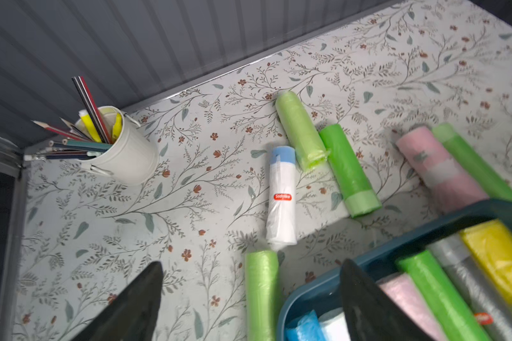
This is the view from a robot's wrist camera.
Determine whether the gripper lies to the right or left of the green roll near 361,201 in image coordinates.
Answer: left
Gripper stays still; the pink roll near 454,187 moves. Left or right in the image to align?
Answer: left
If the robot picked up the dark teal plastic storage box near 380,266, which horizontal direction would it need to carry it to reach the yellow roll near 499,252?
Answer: right
